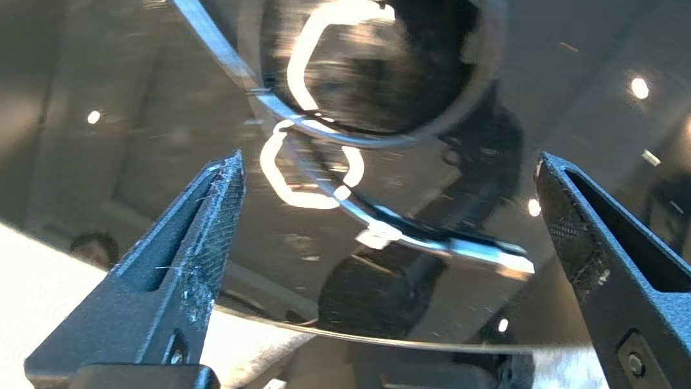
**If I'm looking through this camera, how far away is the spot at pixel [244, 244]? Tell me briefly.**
Approximately 215 millimeters.

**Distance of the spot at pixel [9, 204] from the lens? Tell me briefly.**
Approximately 224 millimeters.

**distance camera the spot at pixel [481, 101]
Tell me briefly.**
Looks like 167 millimeters.

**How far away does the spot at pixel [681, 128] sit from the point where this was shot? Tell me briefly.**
161 millimeters, roughly.

